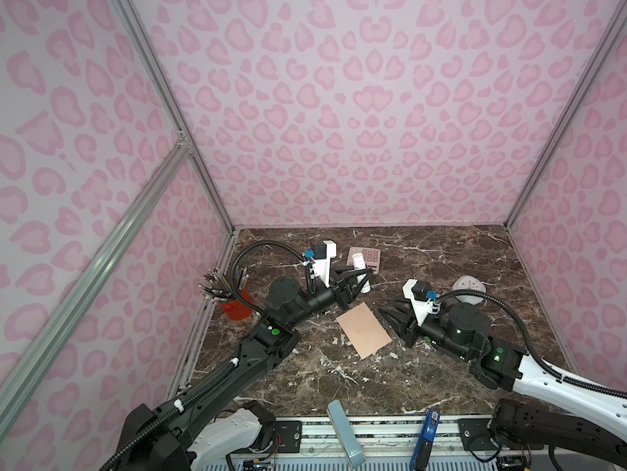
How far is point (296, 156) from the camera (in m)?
1.02
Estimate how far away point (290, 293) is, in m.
0.53
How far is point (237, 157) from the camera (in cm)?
102.5
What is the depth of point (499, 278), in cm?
106.1
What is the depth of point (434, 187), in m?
1.13
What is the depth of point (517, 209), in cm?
117.8
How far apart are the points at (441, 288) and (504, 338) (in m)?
0.25
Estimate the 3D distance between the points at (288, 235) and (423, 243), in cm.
55.3
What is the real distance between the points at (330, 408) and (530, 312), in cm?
71.2
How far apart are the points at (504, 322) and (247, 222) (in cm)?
105.9
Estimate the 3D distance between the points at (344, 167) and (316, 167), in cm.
10.2
